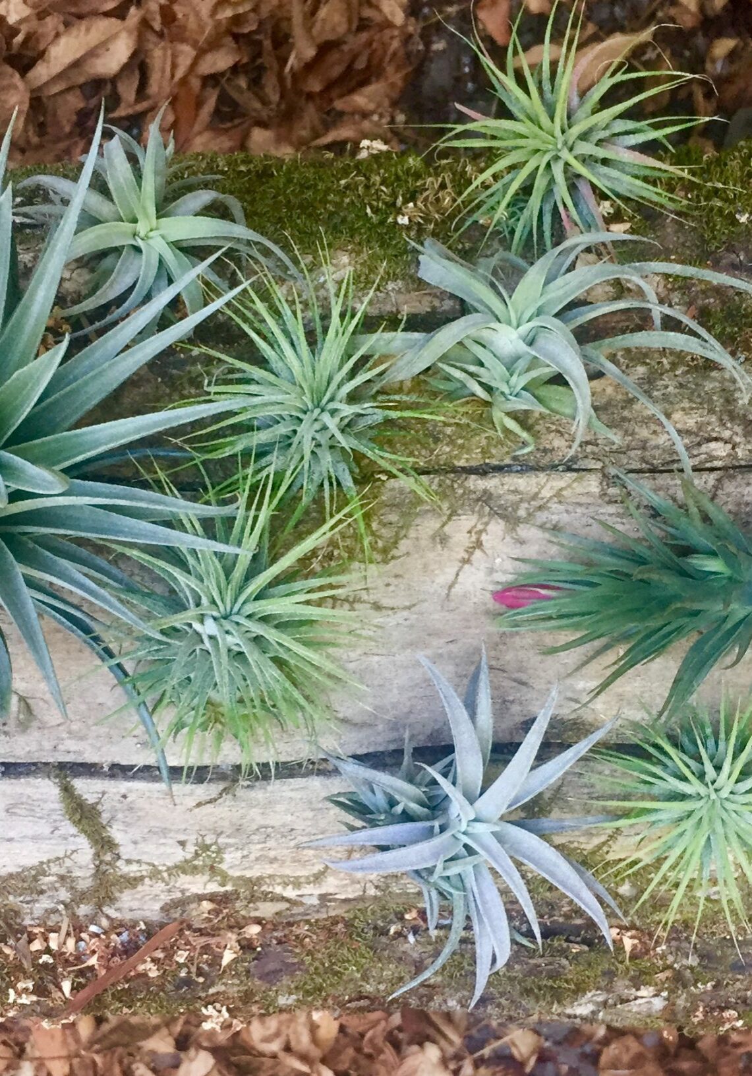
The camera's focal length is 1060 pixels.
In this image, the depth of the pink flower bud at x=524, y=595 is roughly 41.7 centimetres.
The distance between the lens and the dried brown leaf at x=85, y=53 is 50.3 centimetres.
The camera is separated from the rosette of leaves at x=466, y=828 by 38.8 centimetres.
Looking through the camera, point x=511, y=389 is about 38.6 centimetres away.
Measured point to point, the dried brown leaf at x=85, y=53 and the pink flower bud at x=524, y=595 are 33.2 centimetres apart.
